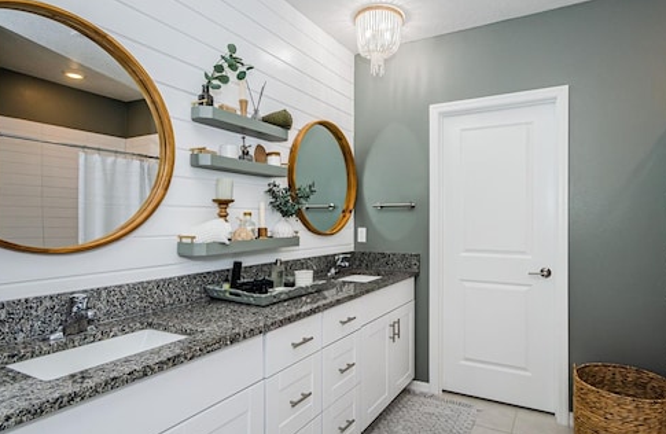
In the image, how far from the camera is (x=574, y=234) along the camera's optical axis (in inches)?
96.3

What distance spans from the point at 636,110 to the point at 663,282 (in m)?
1.04

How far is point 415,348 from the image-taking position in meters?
2.99

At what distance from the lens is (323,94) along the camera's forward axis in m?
2.93

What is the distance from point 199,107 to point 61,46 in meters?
0.54

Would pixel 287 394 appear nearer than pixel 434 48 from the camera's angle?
Yes

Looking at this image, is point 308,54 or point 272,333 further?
point 308,54

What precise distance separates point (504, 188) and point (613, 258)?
80 cm

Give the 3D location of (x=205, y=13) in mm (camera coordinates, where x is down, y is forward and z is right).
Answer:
(-1016, 2016, -628)

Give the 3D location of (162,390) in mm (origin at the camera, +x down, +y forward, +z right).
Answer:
(505, 1212, -490)

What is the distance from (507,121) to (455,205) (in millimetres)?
700

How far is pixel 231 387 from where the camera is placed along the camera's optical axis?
1427mm

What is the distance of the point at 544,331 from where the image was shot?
2570mm

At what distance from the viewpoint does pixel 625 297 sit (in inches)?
90.3

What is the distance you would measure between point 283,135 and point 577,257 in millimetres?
2010

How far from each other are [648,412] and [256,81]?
2.69 metres

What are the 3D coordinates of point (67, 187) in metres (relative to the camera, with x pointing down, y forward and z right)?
(-0.11, 1.53, -0.95)

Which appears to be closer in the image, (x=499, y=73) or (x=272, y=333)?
(x=272, y=333)

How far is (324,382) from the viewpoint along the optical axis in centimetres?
192

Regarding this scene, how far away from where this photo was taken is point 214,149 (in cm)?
209

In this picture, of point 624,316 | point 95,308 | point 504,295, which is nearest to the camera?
point 95,308

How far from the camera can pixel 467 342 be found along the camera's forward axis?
2856 millimetres

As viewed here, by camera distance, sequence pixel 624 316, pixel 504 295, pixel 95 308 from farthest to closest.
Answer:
1. pixel 504 295
2. pixel 624 316
3. pixel 95 308
